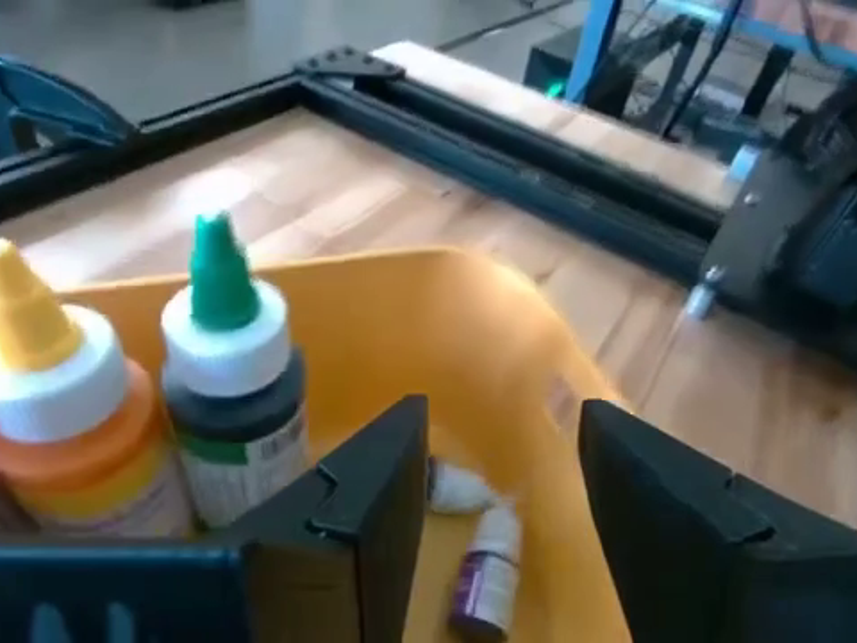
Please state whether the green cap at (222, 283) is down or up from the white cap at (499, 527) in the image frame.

up

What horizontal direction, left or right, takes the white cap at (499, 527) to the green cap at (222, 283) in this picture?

left

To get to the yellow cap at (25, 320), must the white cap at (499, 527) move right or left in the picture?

left

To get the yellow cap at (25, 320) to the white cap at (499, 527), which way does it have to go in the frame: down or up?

down

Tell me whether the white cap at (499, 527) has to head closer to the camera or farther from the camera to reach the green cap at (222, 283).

closer

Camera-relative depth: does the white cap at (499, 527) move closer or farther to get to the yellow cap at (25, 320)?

closer

